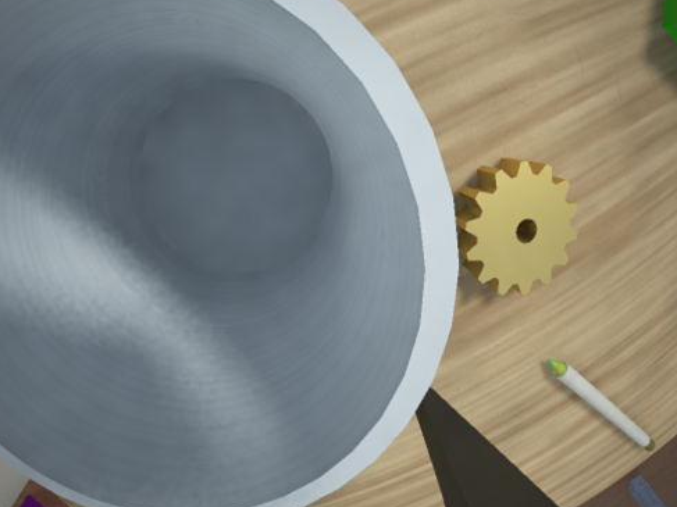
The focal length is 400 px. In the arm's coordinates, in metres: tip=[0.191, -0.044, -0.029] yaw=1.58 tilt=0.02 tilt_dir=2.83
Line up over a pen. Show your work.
Pen: pixel (599, 403)
Spot straight below the gripper: (329, 376)
Offset right in the image ~ 0.131 m
Offset up in the image ~ -0.028 m
Image right, in the arm's axes = (cos(yaw), sin(yaw)) = (cos(1.58), sin(1.58)) = (-0.009, 1.000)
Image up, in the arm's axes = (-sin(yaw), cos(yaw)) = (-1.000, -0.009)
Move = offset right * image right + offset up * image up = 0.131 * (-0.009, 1.000) + (-0.028) * (-1.000, -0.009) = (0.027, 0.131) m
New position = tip + move = (0.191, -0.044) + (0.027, 0.131) = (0.218, 0.087) m
Distance to move = sqrt(0.027**2 + 0.131**2) = 0.134 m
Lined up to begin with (within 0.02 m)? 0.134 >= 0.02, so no
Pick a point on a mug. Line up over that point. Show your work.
Mug: pixel (167, 227)
Spot straight below the gripper: (329, 376)
Offset right in the image ~ -0.052 m
Offset up in the image ~ 0.058 m
Image right, in the arm's axes = (cos(yaw), sin(yaw)) = (cos(1.58), sin(1.58)) = (-0.009, 1.000)
Image up, in the arm's axes = (-sin(yaw), cos(yaw)) = (-1.000, -0.009)
Move = offset right * image right + offset up * image up = -0.052 * (-0.009, 1.000) + 0.058 * (-1.000, -0.009) = (-0.058, -0.053) m
New position = tip + move = (0.191, -0.044) + (-0.058, -0.053) = (0.133, -0.097) m
Distance to move = sqrt((-0.058)**2 + (-0.053)**2) = 0.079 m
Lined up to begin with (within 0.02 m)? 0.079 >= 0.02, so no
